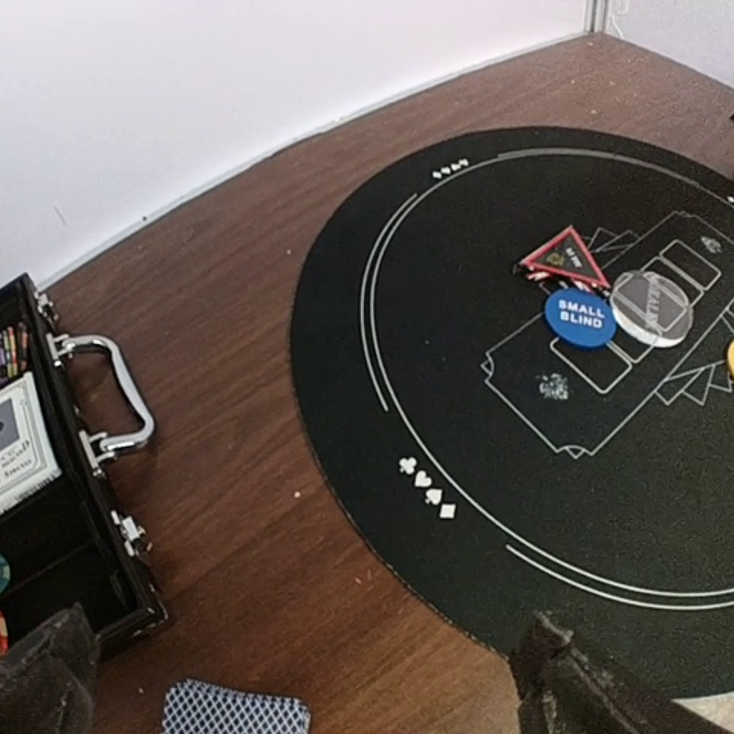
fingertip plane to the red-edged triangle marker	10in.
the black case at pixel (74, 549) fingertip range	8in.
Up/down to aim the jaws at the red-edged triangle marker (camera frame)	Up.
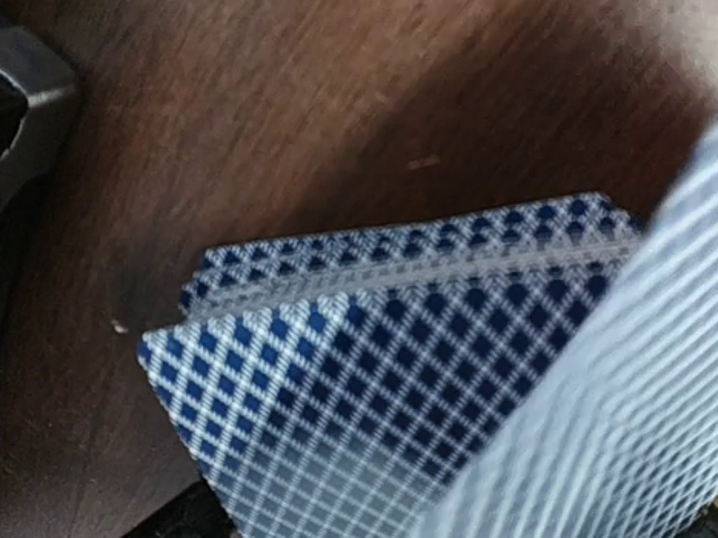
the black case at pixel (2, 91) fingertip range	4in.
